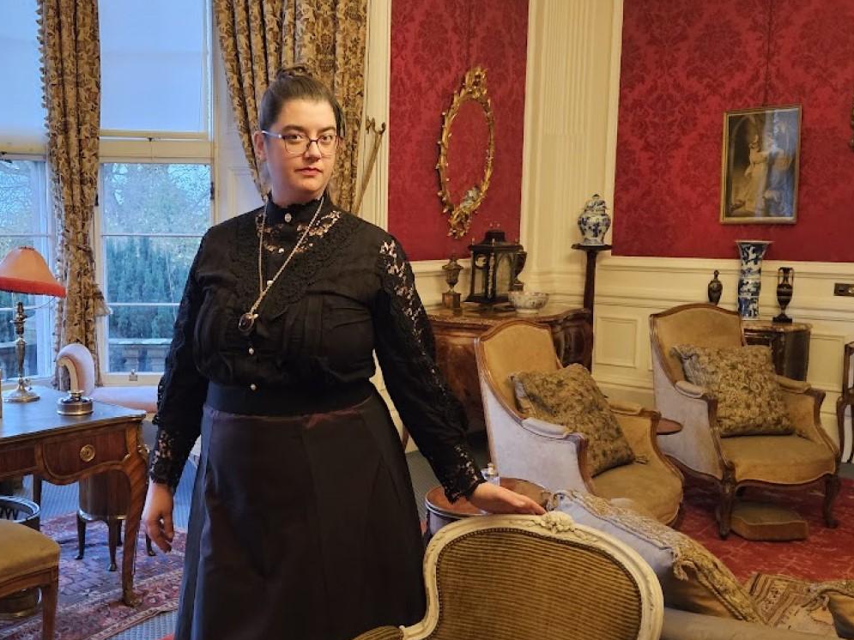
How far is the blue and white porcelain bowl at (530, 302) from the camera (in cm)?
559.4
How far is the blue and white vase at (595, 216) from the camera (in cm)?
606.2
